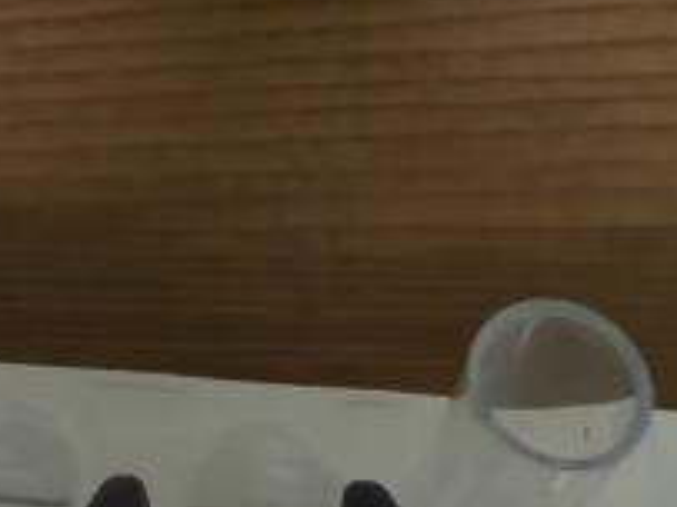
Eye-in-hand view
Estimate the camera's range to the surface at <441, 51>.
It's roughly 270 millimetres from the lens.
Estimate the camera's range to the surface at <281, 175>.
It's roughly 254 millimetres from the lens.
Estimate the camera's range to the surface at <671, 298>.
It's roughly 249 millimetres from the lens.
Estimate the camera's range to the surface at <401, 358>.
It's roughly 239 millimetres from the lens.
